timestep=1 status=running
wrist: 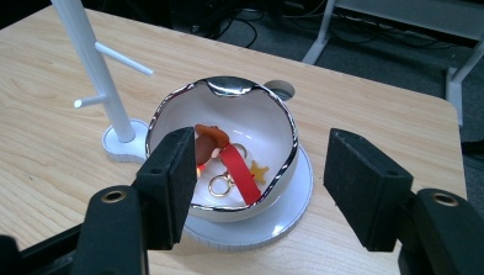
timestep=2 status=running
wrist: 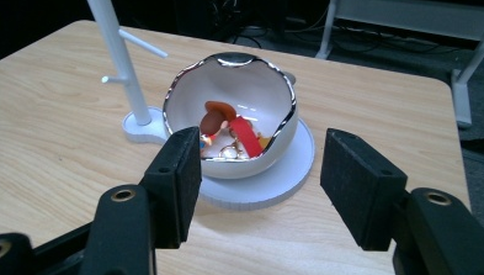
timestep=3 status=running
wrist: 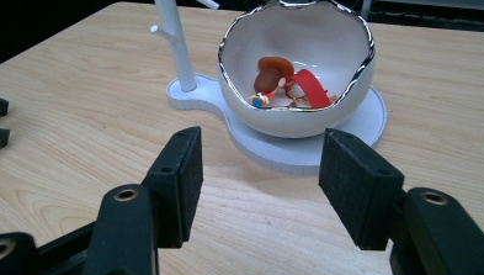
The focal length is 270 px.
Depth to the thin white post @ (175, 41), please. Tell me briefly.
The thin white post @ (175, 41) sits 11.4 inches from the camera.

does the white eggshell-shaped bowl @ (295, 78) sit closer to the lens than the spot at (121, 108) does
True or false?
True.

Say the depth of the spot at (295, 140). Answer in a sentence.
Along the camera's viewing axis, the spot at (295, 140) is 10.2 inches out.

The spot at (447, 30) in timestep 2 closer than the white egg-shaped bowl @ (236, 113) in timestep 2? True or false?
False.

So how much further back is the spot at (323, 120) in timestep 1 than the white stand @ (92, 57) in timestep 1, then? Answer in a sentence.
The spot at (323, 120) in timestep 1 is farther from the camera than the white stand @ (92, 57) in timestep 1 by 5.2 inches.

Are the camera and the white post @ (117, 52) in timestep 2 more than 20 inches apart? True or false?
False.

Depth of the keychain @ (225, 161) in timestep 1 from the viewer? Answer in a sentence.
The z-distance from the camera to the keychain @ (225, 161) in timestep 1 is 9.7 inches.

